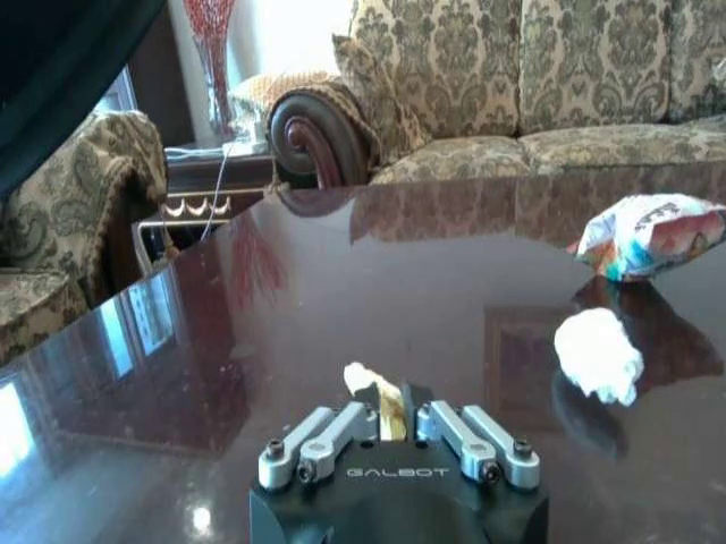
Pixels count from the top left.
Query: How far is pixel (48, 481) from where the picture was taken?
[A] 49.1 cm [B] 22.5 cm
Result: [B]
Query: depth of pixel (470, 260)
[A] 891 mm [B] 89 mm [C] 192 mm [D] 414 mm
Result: [D]
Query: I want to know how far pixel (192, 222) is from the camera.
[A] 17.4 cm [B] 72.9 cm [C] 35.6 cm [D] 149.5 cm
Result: [D]
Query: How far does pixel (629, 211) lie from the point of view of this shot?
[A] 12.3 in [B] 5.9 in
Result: [A]
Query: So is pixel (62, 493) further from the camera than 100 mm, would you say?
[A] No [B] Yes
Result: [B]
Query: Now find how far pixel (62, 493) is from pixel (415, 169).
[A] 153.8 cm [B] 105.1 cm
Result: [B]
